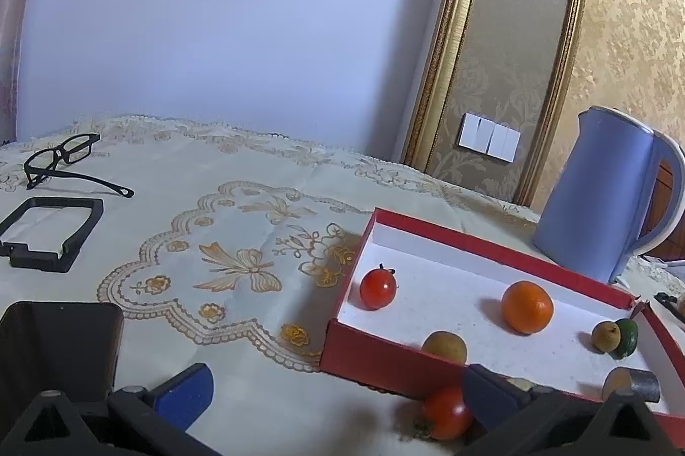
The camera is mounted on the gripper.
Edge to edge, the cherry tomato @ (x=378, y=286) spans 2.7 cm.
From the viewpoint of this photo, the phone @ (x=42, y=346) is 14.5 cm away.
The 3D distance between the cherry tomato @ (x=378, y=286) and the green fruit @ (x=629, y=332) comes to 24.3 cm.
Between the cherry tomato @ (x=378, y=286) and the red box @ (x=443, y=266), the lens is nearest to the cherry tomato.
